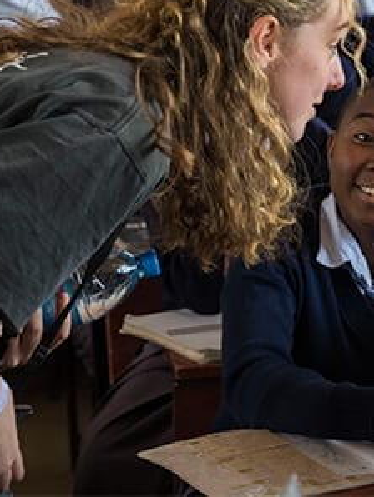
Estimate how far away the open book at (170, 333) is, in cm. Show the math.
Endpoints: (121, 326), (222, 341)
True span ≈ 17.6 cm
Span in pixels = sqrt((222 - 121)^2 + (341 - 326)^2) = 102 px
Focal length ≈ 1460 px
Depth = focal length * true span / span in pixels = 1460 * 17.6 / 102 = 251.9 cm
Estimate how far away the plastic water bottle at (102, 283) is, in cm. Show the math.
Endpoints: (47, 326), (152, 248)
True span ≈ 17.6 cm
Span in pixels = sqrt((152 - 47)^2 + (326 - 248)^2) = 131 px
Depth = focal length * true span / span in pixels = 1460 * 17.6 / 131 = 196.2 cm
